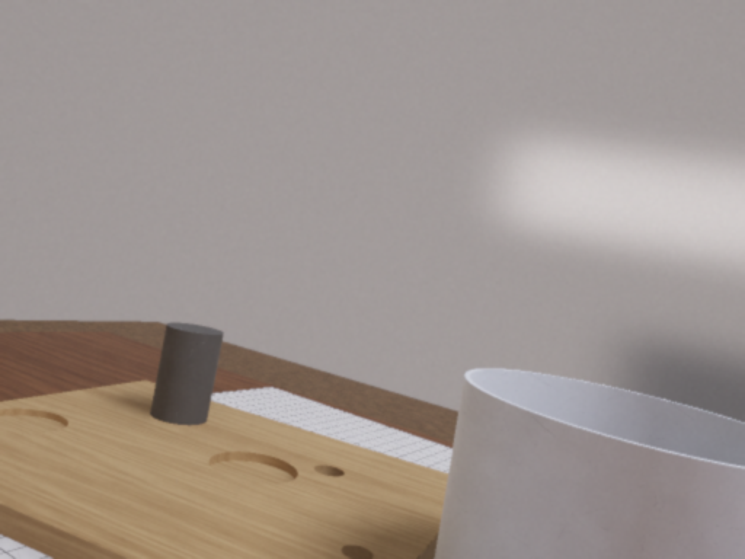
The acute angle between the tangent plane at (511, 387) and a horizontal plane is 88 deg.
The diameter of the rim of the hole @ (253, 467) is 4 cm.
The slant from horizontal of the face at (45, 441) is 0 deg.
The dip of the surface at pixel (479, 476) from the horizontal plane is 88 deg.
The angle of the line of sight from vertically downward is 88 deg.
